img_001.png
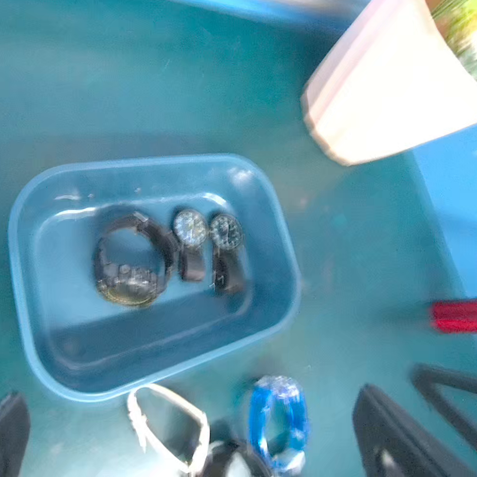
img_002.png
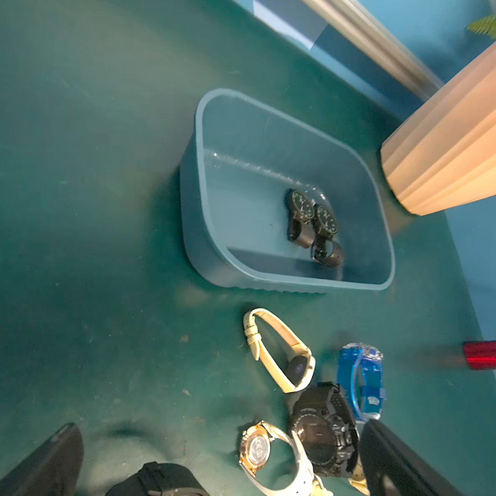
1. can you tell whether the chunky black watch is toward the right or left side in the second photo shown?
right
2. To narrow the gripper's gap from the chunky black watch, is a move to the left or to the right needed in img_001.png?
left
